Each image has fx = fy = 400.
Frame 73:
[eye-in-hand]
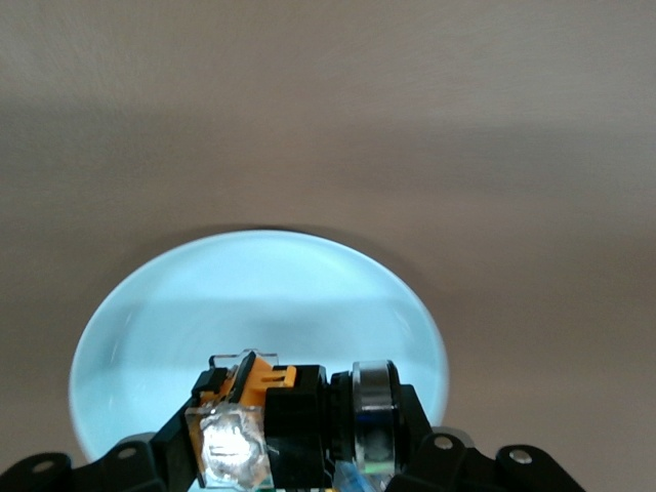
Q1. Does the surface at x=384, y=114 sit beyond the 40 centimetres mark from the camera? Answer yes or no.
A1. No.

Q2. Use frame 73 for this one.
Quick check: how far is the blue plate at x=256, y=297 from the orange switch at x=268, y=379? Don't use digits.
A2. Seven centimetres.

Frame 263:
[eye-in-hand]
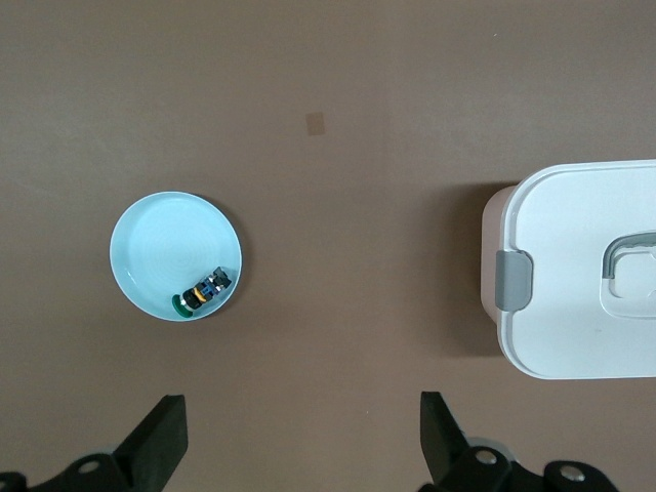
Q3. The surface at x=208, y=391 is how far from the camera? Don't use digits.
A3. Sixty centimetres.

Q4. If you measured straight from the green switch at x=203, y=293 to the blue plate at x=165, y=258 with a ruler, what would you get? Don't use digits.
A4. Eight centimetres.

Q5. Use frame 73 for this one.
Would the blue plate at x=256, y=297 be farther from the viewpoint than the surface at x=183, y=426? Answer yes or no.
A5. Yes.

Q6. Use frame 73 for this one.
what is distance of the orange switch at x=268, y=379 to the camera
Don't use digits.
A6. Thirteen centimetres.

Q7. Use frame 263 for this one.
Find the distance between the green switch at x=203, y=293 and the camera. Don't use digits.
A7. Fifty-four centimetres.

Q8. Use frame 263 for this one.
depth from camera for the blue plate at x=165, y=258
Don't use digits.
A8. Fifty-seven centimetres.

